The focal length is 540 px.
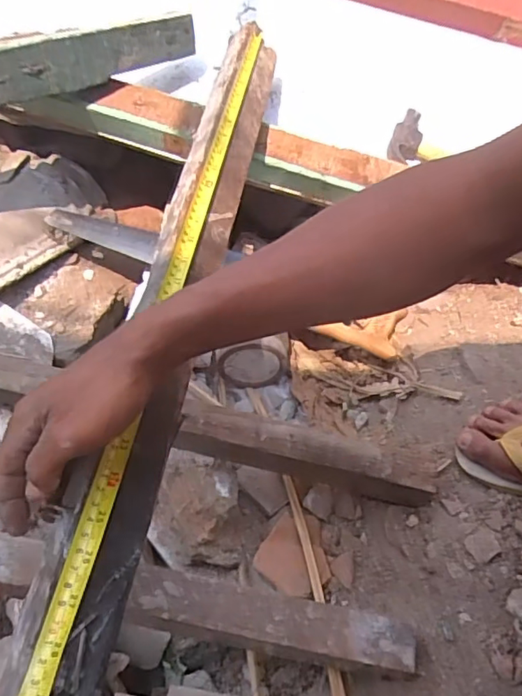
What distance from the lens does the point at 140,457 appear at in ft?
1.27

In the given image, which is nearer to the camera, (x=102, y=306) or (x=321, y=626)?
(x=321, y=626)

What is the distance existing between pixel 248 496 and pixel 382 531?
15.7 centimetres

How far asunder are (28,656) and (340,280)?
10.83 inches

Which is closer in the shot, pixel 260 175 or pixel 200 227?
pixel 200 227

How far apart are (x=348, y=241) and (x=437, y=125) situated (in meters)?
0.76

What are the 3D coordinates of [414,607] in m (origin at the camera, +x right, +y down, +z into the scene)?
(0.146, 0.247, 0.517)

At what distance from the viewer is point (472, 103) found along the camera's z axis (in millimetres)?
900

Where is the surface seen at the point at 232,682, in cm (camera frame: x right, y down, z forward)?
(-3.0, 35.4, 57.6)

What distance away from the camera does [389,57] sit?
86.6 cm

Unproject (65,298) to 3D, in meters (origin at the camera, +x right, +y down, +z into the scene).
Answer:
(-0.264, -0.066, 0.735)

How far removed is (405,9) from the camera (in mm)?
798

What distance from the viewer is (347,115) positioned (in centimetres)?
93.6

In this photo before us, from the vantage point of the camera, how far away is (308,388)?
0.74 m

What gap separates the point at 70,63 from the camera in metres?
0.64

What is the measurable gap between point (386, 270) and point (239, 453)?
1.030ft

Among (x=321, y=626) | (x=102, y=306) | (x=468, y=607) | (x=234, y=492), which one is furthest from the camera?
(x=102, y=306)

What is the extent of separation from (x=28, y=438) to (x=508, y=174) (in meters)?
0.31

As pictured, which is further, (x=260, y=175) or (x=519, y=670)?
(x=260, y=175)

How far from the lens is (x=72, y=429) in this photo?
0.30 meters

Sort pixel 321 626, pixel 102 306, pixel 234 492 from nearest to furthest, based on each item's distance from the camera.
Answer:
pixel 321 626
pixel 234 492
pixel 102 306

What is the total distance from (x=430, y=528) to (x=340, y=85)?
0.71 meters

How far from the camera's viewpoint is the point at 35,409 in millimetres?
309
